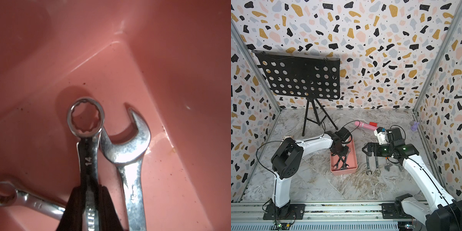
depth of the slim chrome steel wrench at <88, 160>
[A] 3.2 inches
[B] 2.0 inches
Answer:
A
camera to the point at <108, 153> distance pls
[A] 5.1 inches
[B] 3.4 inches
[C] 11.0 inches
[D] 7.5 inches
Answer:
B
What's the z-distance of the point at <55, 67> from the camera?
[A] 1.4 inches
[B] 2.8 inches
[C] 0.7 inches
Answer:
B
Which of the point at <191, 183> and the point at <14, 109> is the camera farther from?
[A] the point at <191, 183>
[B] the point at <14, 109>
Answer:
A
Can you tell if the point at <55, 161> is closer to the camera than the point at <154, 171>?
[A] No
[B] Yes
Answer:
B
Would you say the point at <175, 209> sits under 10 inches away from the camera?
[A] No
[B] Yes
Answer:
B
